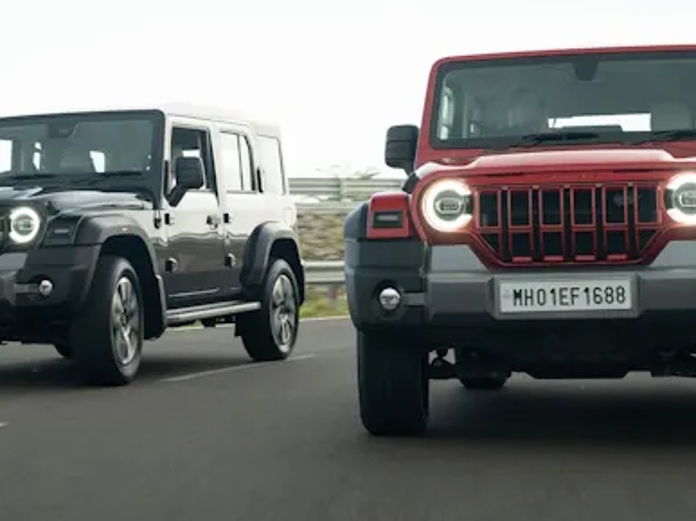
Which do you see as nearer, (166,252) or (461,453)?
(461,453)

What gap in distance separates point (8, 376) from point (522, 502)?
6.20m

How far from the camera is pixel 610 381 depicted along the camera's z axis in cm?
1065

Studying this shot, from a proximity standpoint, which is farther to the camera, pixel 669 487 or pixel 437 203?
pixel 437 203

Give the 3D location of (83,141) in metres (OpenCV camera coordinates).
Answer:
(-1.91, -0.86, 11.58)

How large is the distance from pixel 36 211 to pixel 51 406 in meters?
1.73

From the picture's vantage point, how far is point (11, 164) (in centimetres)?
1167

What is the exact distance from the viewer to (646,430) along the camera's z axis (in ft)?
25.1

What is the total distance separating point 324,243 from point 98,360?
1780 centimetres

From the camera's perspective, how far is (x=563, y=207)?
690 cm

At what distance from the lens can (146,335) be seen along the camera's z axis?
36.0 ft

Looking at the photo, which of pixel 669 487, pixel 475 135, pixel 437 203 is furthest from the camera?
pixel 475 135

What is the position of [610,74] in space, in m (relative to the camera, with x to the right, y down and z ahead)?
(1.40, -0.99, 8.56)

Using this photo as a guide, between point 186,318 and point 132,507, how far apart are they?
233 inches

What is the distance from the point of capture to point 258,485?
19.4 ft

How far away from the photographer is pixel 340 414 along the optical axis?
8.44 meters

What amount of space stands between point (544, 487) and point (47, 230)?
16.1ft

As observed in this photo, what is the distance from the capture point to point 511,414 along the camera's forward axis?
8.50 metres

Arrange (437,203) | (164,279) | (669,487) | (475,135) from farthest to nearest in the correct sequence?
(164,279) > (475,135) > (437,203) > (669,487)

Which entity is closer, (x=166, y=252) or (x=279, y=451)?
(x=279, y=451)

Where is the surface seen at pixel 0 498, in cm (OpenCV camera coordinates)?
(-121, 83, 560)

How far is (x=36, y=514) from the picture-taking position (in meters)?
5.28

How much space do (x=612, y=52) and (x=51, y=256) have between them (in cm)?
361
